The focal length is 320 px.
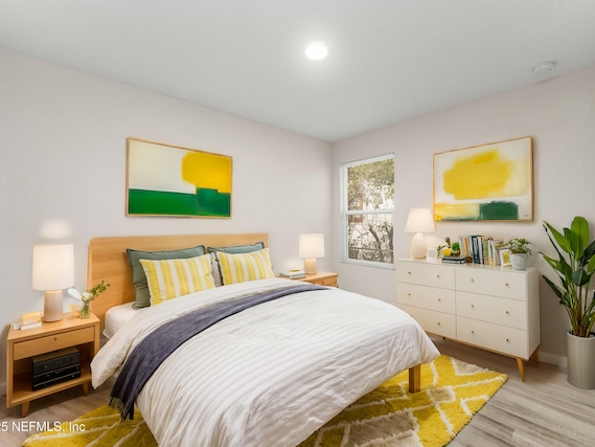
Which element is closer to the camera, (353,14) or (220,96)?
(353,14)

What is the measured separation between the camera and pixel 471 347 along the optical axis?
10.1 ft

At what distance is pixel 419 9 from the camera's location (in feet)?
5.89

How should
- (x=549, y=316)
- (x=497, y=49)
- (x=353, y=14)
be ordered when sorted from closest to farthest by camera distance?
1. (x=353, y=14)
2. (x=497, y=49)
3. (x=549, y=316)

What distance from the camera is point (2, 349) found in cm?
229

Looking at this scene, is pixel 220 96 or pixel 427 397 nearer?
pixel 427 397

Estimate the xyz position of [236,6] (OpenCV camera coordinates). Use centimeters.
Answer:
(-34, -123, 180)

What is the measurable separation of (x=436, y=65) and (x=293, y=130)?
6.65ft

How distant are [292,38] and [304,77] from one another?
1.83 feet

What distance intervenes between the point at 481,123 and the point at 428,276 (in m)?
1.60

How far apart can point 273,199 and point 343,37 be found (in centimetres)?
217

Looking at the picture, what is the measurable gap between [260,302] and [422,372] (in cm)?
148

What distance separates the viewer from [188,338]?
168 cm

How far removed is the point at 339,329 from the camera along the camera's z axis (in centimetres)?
181

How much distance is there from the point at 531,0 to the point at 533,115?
1321 millimetres

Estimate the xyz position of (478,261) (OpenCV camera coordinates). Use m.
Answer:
(1.69, 0.35, 2.91)

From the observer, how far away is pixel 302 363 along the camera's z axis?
57.7 inches

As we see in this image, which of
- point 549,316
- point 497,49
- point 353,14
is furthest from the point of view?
point 549,316

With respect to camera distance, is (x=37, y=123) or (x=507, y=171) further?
(x=507, y=171)

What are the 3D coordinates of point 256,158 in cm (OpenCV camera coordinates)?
(-48, -77, 377)

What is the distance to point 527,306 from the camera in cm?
240

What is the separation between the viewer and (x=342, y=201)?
4.60 m

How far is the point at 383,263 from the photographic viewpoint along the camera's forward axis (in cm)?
410
